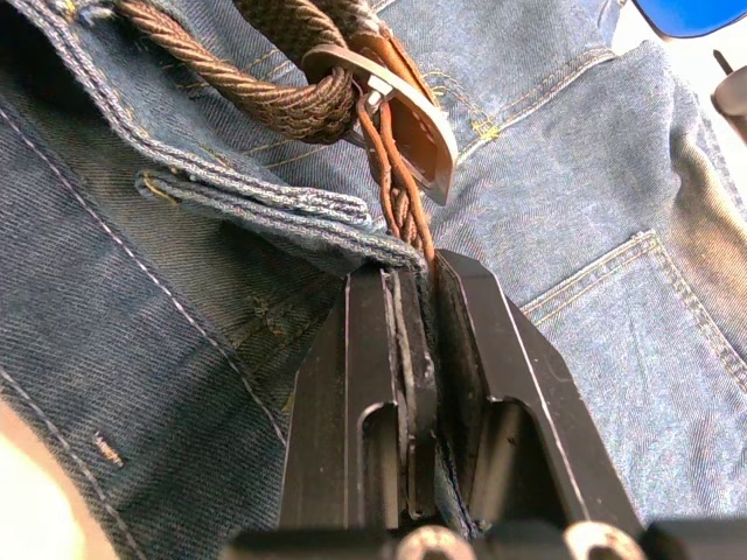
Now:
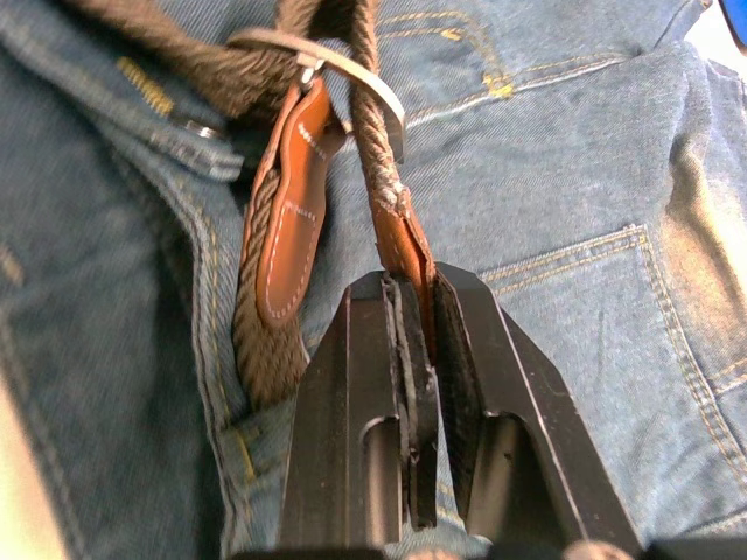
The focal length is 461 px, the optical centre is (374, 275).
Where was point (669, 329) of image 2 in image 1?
[701, 326]
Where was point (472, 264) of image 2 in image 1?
hidden
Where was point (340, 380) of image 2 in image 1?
on the gripper
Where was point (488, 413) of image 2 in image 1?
on the gripper
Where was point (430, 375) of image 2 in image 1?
on the gripper
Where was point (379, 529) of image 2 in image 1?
on the gripper
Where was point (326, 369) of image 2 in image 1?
on the gripper
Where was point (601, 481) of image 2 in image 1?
on the gripper
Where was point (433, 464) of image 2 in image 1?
on the gripper
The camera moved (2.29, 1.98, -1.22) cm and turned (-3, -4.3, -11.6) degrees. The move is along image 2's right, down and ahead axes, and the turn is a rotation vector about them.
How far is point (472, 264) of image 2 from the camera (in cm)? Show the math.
Match in image 1: hidden, so can't triangulate
Estimated depth ≈ 19.6 cm
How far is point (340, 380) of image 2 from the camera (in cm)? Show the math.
Match in image 1: it moves with the camera, so can't triangulate
Estimated depth ≈ 6.4 cm
